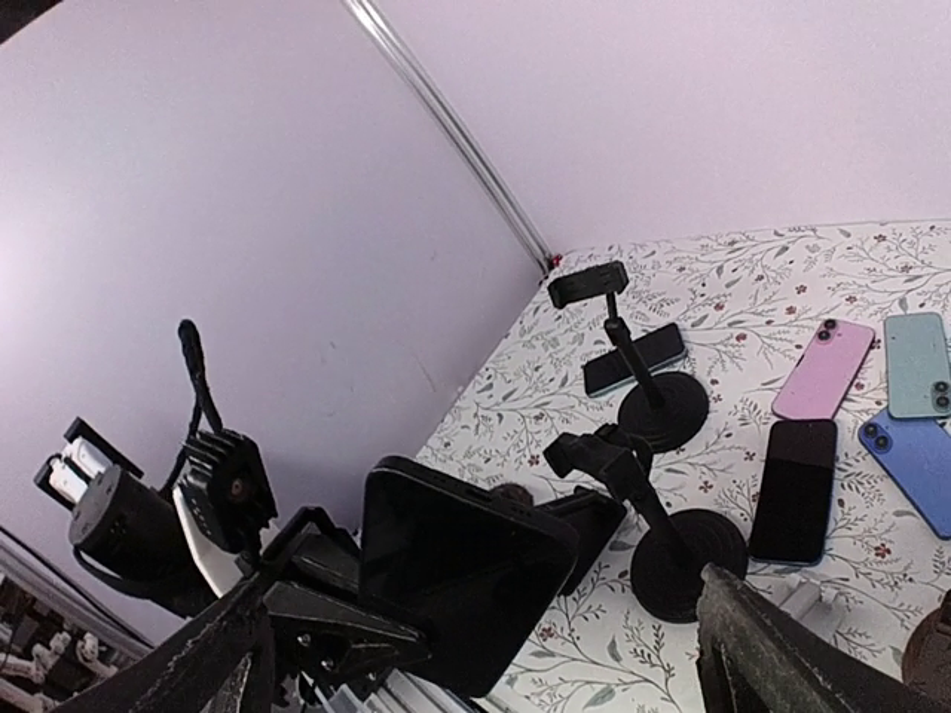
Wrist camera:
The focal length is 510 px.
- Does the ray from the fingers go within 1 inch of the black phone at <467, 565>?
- no
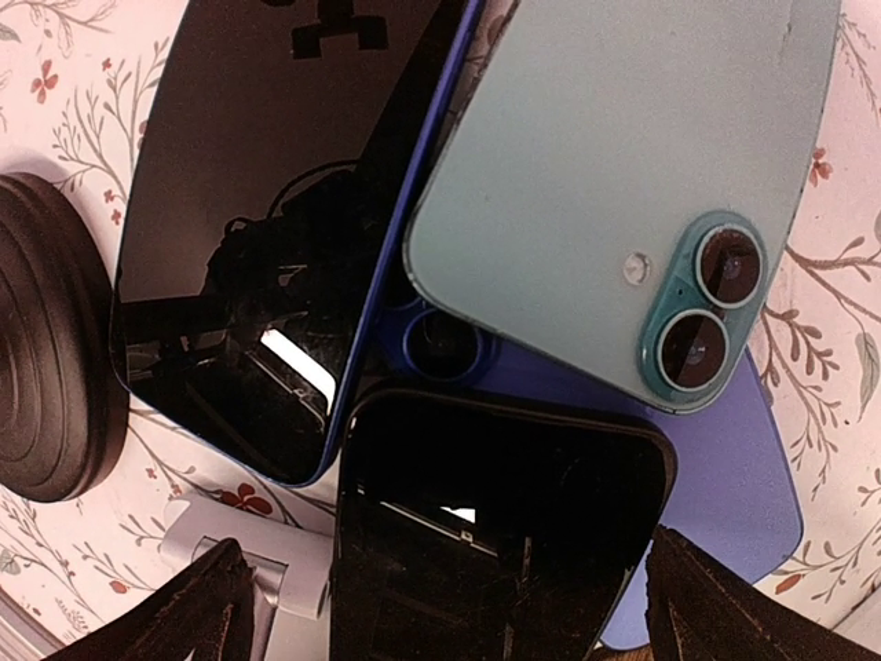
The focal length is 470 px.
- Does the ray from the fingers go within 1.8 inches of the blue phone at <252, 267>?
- no
